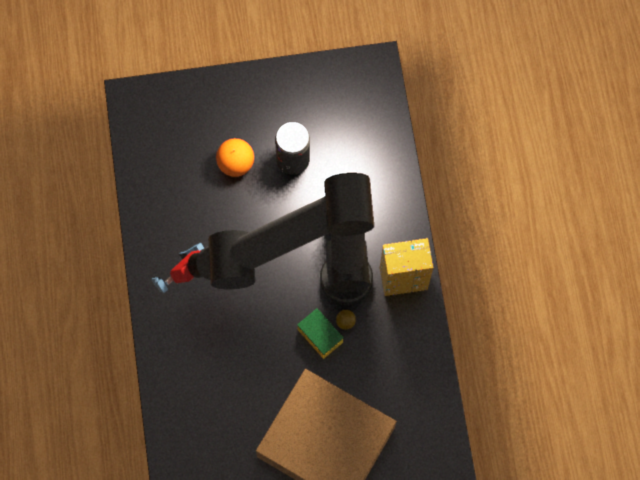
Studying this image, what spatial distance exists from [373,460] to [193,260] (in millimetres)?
556

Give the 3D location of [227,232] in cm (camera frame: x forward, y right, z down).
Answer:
(290.1, -18.2, -1.5)

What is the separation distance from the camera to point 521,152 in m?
4.032

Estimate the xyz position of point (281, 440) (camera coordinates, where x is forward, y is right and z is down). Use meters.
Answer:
(3.062, -0.080, 0.415)

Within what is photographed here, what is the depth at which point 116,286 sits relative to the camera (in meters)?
3.910

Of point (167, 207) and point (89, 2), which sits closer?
point (167, 207)

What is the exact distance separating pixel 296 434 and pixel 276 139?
2.096 ft

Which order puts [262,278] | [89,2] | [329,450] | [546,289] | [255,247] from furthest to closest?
[89,2]
[546,289]
[262,278]
[329,450]
[255,247]

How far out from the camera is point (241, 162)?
10.699 ft

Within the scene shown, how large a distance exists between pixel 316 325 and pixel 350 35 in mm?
1225

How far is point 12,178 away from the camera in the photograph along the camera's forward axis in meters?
4.001

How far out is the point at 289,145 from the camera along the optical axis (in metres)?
3.201

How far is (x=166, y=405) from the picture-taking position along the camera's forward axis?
316.4 centimetres

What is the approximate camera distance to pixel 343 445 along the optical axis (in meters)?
3.059

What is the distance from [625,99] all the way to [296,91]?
1.135 meters

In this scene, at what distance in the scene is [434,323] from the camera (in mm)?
3223
